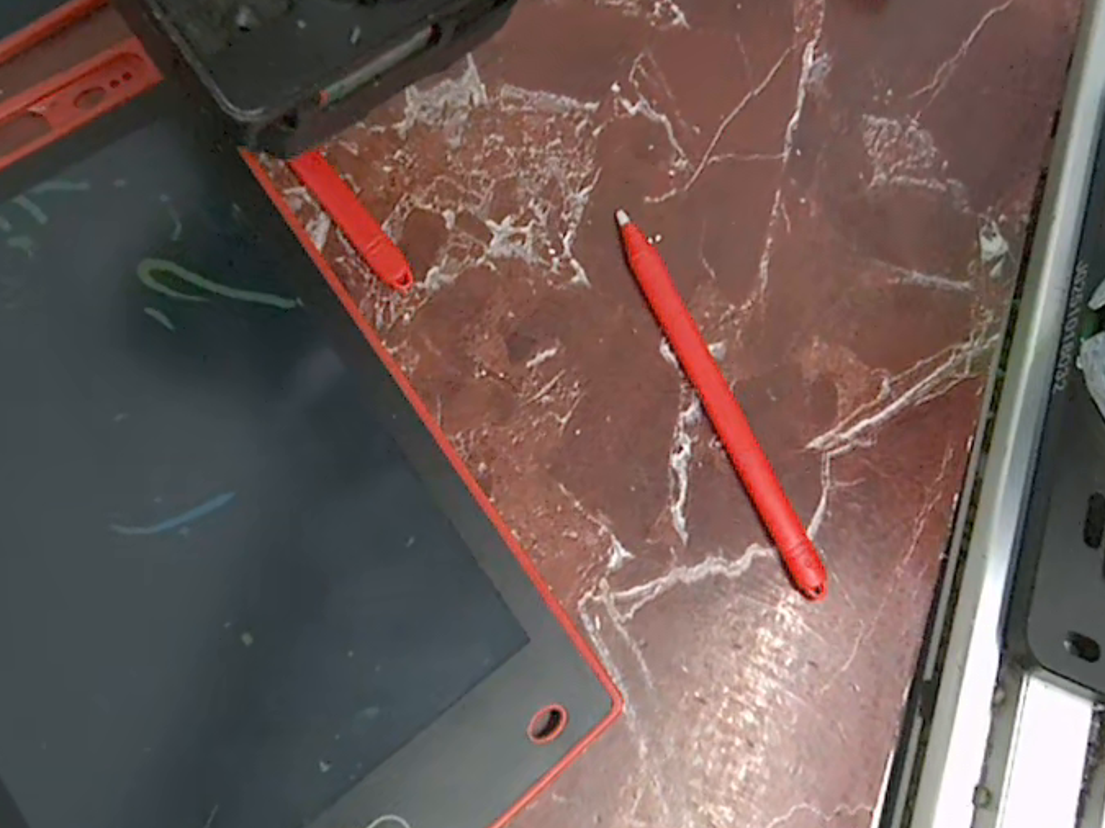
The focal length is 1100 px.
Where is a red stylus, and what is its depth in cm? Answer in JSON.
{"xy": [635, 247], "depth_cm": 32.8}
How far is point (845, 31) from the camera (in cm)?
36.6
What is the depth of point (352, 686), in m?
0.280
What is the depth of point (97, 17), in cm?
32.1
